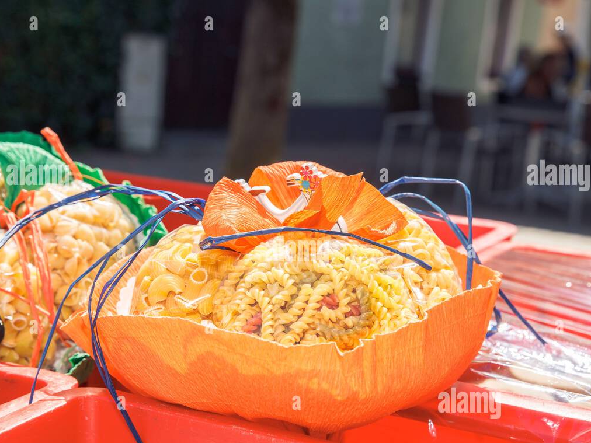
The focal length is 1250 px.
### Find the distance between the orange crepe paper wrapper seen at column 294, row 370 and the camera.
In camera coordinates, the orange crepe paper wrapper seen at column 294, row 370 has a depth of 0.713 m.

